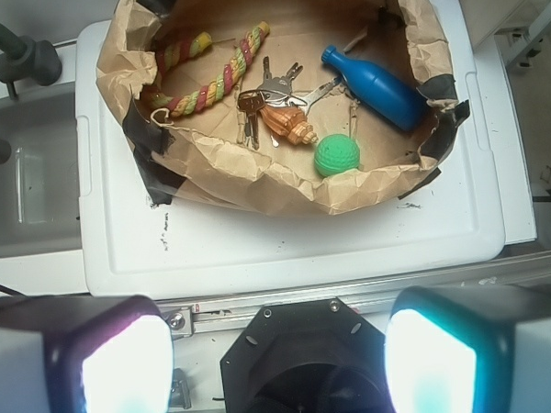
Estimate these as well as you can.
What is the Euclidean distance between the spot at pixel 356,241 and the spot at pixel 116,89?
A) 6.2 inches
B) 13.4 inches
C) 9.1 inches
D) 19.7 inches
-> C)
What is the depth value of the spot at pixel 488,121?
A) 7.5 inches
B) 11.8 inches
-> B)
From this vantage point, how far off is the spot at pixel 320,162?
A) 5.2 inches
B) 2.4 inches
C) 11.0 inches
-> C)
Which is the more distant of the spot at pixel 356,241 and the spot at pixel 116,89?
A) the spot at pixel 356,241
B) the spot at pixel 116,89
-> A)
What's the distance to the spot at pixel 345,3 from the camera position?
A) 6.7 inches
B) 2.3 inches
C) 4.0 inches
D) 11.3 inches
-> D)
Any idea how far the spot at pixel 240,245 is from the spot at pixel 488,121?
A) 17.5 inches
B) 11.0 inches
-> B)
